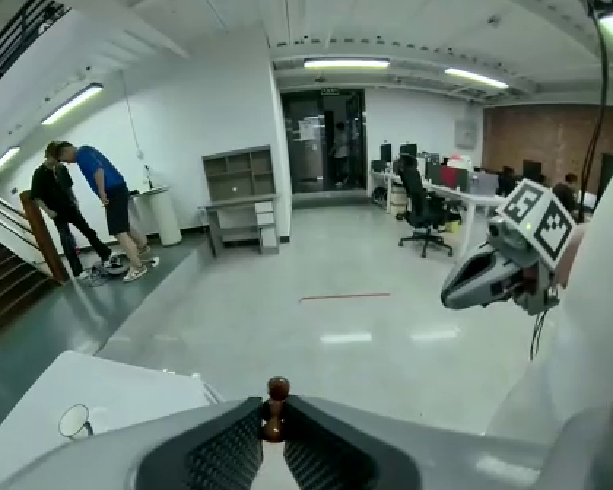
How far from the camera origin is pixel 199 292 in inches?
79.19

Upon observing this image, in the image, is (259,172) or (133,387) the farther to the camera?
(259,172)

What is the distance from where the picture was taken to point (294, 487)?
0.556 m

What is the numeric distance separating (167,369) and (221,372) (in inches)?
15.22

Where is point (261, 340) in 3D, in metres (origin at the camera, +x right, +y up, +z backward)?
(-0.302, -0.657, -1.397)

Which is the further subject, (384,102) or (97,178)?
(384,102)

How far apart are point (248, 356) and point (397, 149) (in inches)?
190.48

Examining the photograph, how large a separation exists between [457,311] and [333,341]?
1096 mm

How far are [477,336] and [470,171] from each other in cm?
174.7

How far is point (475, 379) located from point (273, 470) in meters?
1.227

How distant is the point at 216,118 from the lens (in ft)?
8.499

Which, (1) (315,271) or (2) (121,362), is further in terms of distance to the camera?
(1) (315,271)

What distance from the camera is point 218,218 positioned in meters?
2.960

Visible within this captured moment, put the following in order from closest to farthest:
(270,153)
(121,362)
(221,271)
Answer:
(121,362) → (221,271) → (270,153)

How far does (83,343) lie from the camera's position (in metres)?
0.921

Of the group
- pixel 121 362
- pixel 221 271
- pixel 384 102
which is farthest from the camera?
pixel 384 102

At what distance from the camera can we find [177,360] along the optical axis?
1185mm

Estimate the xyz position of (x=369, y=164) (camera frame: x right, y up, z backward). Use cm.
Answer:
(155.2, 199.7, -538.4)

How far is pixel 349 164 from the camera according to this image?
18.355 feet

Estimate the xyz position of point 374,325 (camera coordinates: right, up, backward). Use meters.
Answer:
(0.505, -0.571, -1.508)

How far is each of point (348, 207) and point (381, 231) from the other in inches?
65.65

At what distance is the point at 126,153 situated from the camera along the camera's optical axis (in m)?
2.554

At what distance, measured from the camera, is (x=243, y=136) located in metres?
2.698
